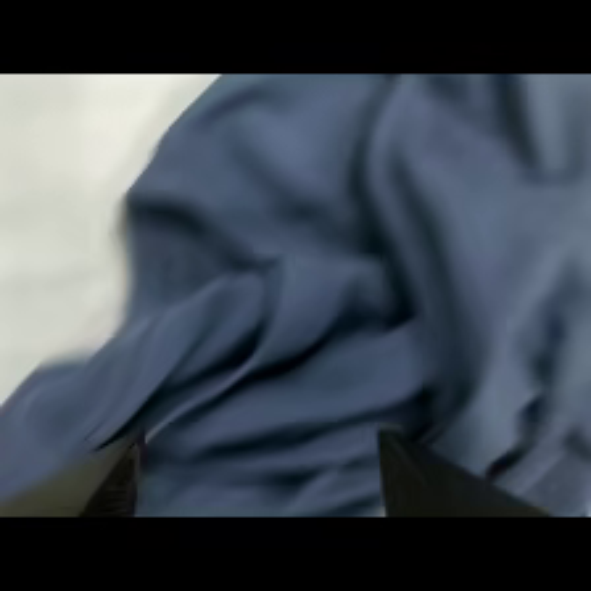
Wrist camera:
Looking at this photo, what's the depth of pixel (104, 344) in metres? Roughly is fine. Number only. 0.31
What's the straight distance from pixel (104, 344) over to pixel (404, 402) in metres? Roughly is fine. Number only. 0.16
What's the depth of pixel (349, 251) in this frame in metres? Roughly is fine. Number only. 0.32
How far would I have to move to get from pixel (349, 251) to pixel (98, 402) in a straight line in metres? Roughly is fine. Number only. 0.15
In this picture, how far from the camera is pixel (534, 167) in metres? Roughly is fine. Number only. 0.33
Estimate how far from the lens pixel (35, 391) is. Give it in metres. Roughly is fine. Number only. 0.30
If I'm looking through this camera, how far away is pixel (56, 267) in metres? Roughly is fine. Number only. 0.31
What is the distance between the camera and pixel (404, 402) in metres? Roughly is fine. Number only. 0.31
